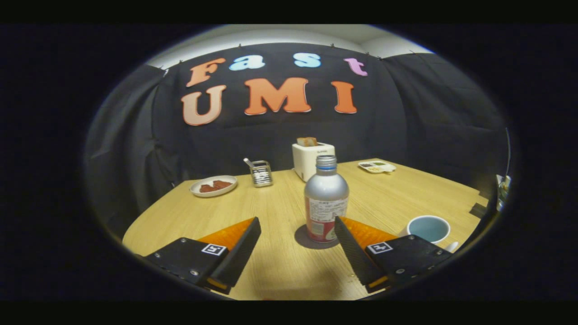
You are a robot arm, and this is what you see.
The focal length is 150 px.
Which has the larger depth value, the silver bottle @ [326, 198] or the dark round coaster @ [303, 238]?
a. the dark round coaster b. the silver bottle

a.

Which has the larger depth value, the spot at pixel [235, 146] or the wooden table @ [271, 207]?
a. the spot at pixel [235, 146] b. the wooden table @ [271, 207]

a.

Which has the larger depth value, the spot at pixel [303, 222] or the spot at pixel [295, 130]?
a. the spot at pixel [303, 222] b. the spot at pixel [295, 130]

b.

